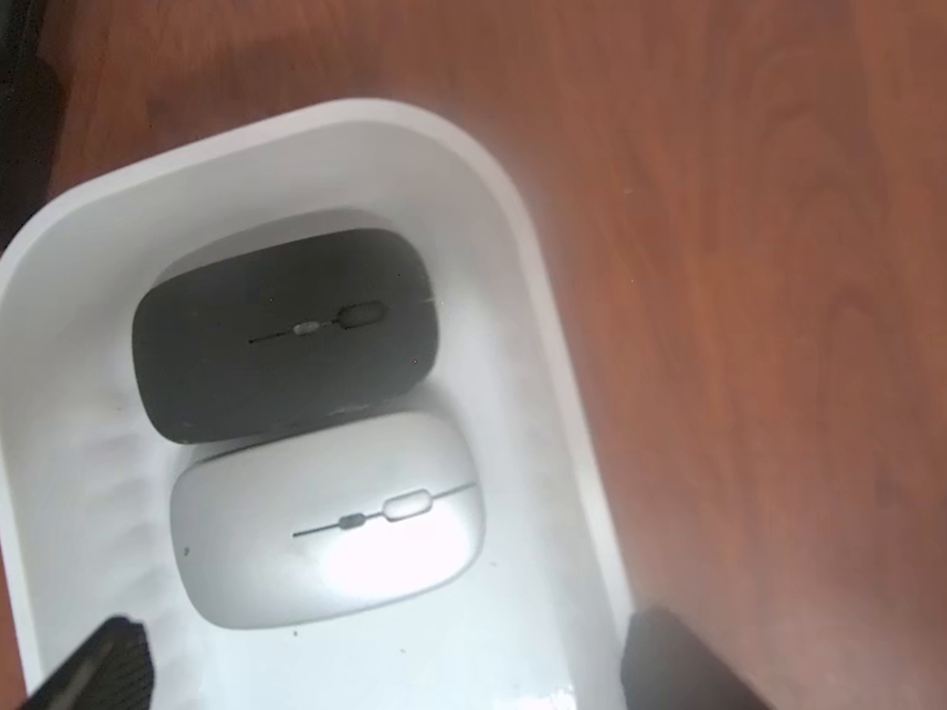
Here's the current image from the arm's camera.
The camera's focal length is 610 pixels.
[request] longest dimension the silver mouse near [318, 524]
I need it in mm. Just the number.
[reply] 106
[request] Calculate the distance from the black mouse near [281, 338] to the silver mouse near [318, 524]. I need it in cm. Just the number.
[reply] 5.7
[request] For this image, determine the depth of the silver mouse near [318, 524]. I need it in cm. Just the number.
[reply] 19.8
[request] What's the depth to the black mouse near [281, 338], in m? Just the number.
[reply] 0.205
